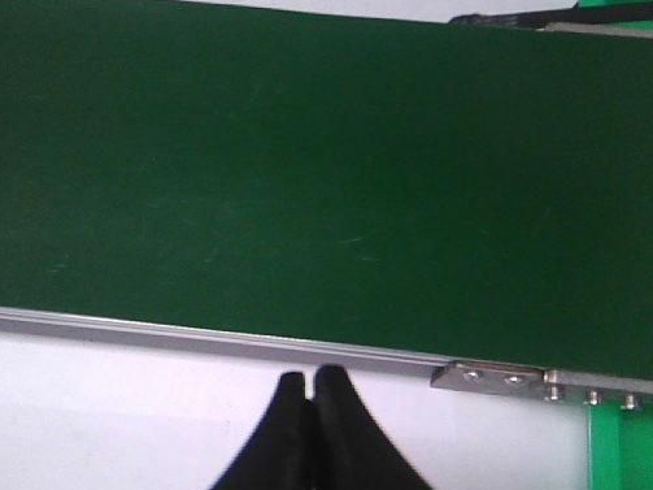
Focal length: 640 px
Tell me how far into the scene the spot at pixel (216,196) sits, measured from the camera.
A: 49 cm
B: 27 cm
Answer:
B
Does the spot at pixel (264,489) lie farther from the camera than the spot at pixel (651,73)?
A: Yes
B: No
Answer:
B
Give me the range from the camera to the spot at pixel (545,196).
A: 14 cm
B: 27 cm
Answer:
B
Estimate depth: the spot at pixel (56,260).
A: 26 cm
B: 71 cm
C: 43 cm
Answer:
A
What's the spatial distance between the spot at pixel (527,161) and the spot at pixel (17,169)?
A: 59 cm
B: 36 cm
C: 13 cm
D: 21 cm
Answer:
D
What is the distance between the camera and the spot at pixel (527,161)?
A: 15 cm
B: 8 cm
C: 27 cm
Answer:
C
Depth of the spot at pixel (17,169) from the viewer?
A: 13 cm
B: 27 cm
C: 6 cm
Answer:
B
